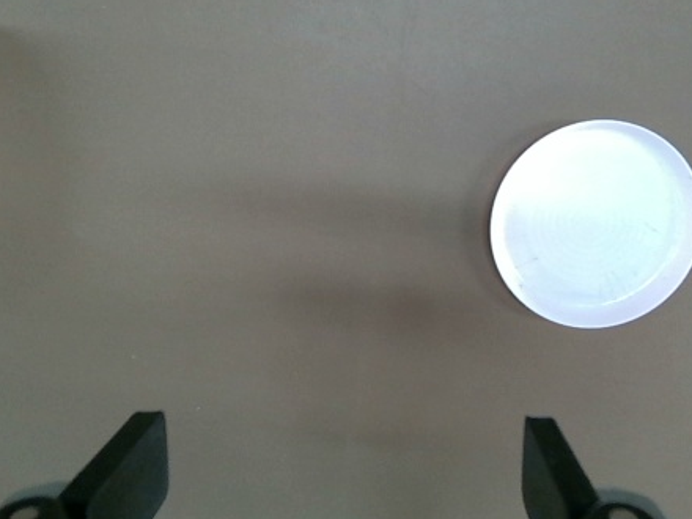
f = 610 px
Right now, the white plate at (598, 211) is 42.8 centimeters from the gripper tips.
